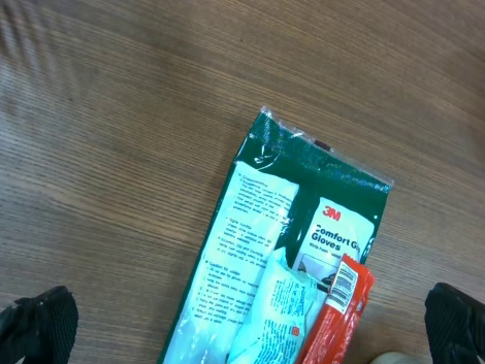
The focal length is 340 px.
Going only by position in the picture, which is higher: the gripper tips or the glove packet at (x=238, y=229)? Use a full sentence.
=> In the picture, the glove packet at (x=238, y=229) appears higher than the gripper tips.
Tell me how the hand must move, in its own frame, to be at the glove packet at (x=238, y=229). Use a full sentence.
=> It's 0.9 centimetres left, 6.2 centimetres down and 13.3 centimetres forward in the gripper's frame.
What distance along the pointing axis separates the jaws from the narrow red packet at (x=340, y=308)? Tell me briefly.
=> Approximately 9.3 centimetres.
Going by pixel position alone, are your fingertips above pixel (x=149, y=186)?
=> No.
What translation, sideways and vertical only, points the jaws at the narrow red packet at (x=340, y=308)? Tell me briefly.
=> Go 5.9 centimetres right and 9.8 centimetres down.
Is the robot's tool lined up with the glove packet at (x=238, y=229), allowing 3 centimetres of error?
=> no
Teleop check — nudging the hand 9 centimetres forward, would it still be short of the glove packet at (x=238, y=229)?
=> yes
